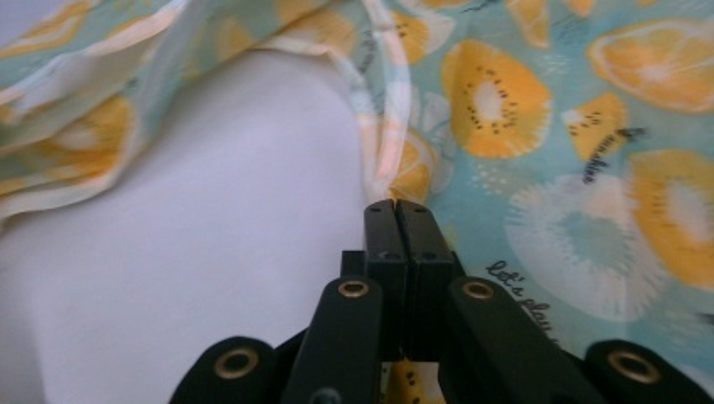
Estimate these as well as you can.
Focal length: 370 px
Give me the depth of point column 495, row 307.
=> That's 6.5cm.
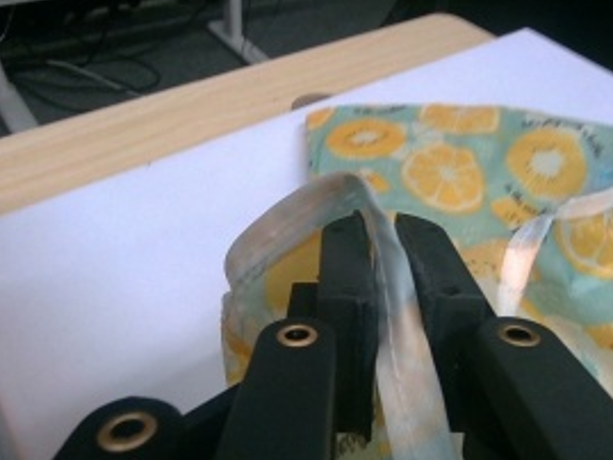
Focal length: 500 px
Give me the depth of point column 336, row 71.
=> That's 42.6cm.
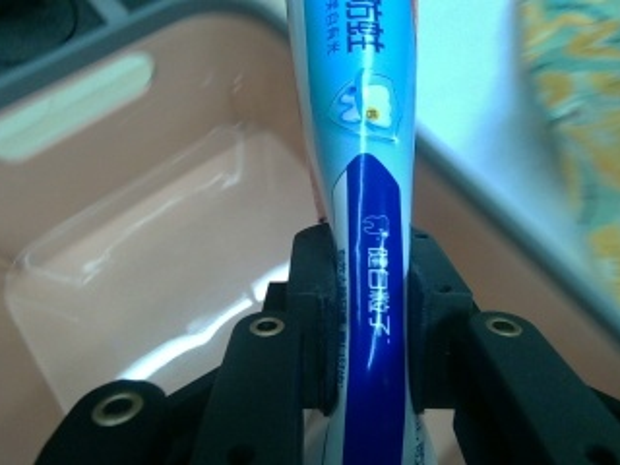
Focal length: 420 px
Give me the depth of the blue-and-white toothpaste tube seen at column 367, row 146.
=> That's 8.5cm.
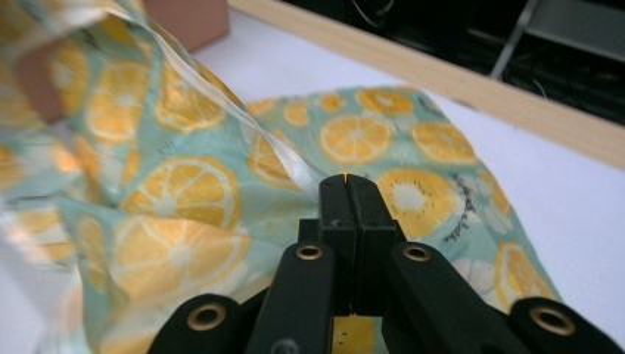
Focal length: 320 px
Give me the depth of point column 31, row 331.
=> That's 16.8cm.
